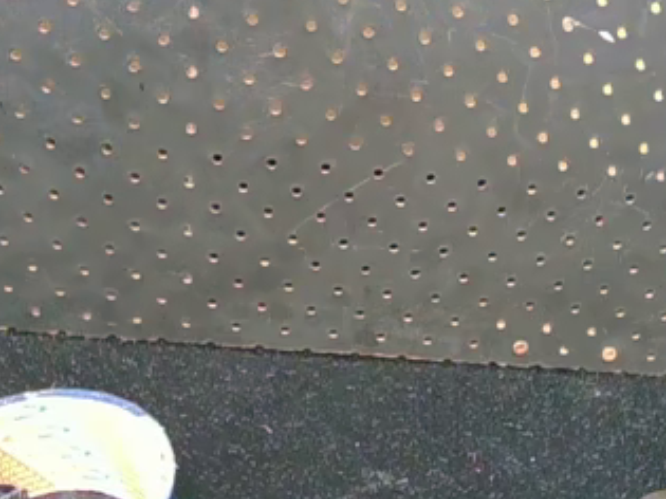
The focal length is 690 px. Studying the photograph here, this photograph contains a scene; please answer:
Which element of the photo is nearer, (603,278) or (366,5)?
(366,5)

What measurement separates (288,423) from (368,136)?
138mm

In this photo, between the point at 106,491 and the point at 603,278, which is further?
the point at 603,278

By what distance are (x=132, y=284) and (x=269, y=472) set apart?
123 mm

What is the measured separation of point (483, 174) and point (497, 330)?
0.09 m

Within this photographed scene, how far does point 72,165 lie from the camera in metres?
0.33

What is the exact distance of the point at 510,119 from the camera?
0.32 m

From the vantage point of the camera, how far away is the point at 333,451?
1.008ft

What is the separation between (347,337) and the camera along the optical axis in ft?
1.19

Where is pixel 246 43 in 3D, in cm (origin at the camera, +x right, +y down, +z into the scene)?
(-3.7, -8.9, 30.5)

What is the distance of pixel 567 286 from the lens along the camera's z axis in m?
0.35

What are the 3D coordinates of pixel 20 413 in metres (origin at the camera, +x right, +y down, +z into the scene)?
(-0.110, 0.058, 0.244)

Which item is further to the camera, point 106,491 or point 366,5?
point 366,5

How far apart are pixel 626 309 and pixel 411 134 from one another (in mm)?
150

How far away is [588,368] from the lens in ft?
1.22

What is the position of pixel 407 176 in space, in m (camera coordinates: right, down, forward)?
(0.035, -0.034, 0.328)

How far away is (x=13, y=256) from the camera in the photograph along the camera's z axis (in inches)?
13.62

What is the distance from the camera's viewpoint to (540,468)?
30.8 centimetres

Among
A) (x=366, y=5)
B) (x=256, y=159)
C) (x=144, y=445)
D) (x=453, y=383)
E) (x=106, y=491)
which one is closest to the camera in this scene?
(x=144, y=445)

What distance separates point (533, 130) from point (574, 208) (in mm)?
46

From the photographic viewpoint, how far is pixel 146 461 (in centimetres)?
23.7

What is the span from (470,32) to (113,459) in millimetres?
227

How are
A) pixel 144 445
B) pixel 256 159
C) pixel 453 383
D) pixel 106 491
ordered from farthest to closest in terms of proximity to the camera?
pixel 453 383, pixel 256 159, pixel 106 491, pixel 144 445
